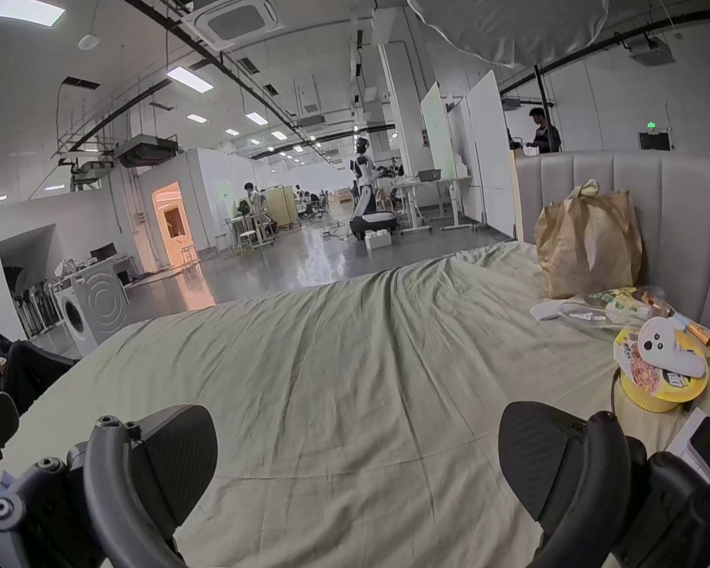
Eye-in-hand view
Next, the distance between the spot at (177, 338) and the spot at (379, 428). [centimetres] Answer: It's about 79.2 centimeters.
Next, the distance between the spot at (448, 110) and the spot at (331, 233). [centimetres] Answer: It's about 300.2 centimeters.
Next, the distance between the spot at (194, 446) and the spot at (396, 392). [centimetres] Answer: It's about 38.7 centimeters.
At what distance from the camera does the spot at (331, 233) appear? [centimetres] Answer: Roughly 504.1 centimeters.
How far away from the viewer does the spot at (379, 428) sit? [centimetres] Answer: It's about 35.8 centimeters away.
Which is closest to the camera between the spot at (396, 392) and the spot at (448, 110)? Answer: Going with the spot at (396, 392).
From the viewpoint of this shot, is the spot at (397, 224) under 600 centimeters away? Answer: yes
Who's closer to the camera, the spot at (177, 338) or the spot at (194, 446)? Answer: Looks like the spot at (194, 446).
